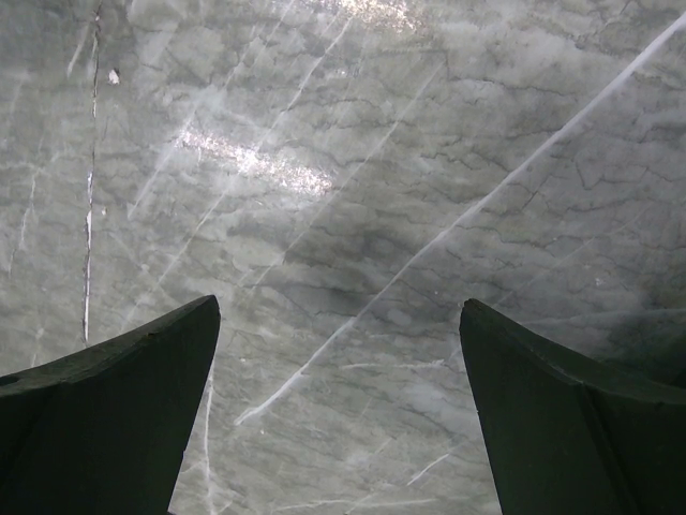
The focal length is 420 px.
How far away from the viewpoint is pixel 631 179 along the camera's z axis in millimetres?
133

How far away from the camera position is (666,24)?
117 mm

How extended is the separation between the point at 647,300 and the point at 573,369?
85 millimetres

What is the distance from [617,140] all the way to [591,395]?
9.7cm

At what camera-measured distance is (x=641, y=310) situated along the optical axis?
0.146 meters

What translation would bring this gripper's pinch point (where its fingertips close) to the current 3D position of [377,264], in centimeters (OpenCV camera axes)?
(1.6, -1.5, 1.8)

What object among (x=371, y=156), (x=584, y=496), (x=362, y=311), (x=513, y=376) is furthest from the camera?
(x=362, y=311)

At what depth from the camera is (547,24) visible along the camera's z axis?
0.407 feet

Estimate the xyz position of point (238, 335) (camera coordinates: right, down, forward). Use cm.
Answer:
(-5.4, 3.8, 20.1)

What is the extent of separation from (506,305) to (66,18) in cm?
20.6

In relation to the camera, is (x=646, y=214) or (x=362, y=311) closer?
(x=646, y=214)

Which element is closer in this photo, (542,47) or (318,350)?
(542,47)

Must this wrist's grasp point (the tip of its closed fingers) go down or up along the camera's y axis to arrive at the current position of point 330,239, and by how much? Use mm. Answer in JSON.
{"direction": "up", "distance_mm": 25}

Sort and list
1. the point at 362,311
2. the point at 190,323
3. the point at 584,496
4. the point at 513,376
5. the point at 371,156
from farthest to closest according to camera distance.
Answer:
1. the point at 362,311
2. the point at 371,156
3. the point at 190,323
4. the point at 513,376
5. the point at 584,496

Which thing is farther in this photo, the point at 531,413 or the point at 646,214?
the point at 646,214

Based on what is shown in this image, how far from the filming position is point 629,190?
13.4 cm

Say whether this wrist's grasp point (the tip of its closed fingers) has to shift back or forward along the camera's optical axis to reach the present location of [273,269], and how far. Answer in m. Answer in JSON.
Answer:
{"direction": "forward", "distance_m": 0.033}

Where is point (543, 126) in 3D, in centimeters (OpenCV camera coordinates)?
(6.2, -4.1, 13.4)

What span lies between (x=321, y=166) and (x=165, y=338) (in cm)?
8.3

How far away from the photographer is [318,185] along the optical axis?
16.2cm

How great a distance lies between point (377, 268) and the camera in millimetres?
168

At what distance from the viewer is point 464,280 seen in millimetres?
160

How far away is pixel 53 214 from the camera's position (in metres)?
0.206

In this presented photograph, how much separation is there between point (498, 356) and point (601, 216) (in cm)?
6.7

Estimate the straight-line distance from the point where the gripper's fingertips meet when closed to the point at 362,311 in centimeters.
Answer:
3.0

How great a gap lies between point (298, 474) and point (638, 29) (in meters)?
0.238

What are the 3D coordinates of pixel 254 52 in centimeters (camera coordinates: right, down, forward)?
(-3.5, -7.3, 15.1)
